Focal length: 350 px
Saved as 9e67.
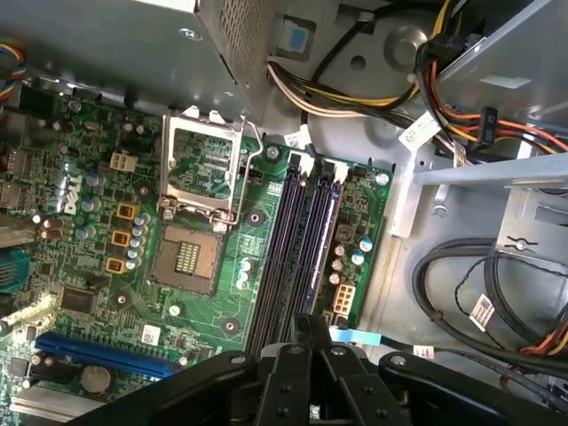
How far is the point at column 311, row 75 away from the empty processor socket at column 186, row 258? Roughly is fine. Approximately 15 cm.
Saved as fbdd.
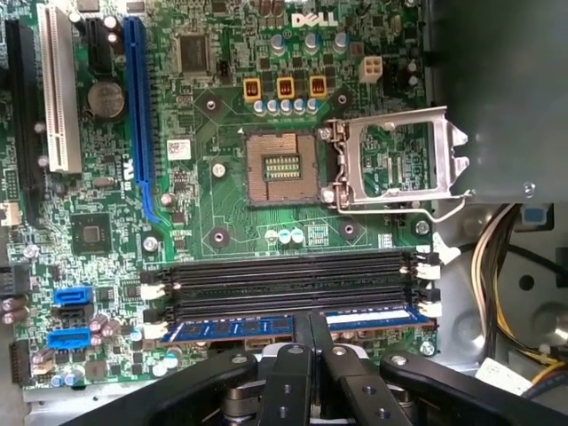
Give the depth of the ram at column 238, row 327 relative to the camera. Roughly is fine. Approximately 18 cm.
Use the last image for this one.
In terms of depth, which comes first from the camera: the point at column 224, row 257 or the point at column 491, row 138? The point at column 491, row 138.
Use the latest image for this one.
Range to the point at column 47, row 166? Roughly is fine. Approximately 19 cm.
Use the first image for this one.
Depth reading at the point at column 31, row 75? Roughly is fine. Approximately 21 cm.
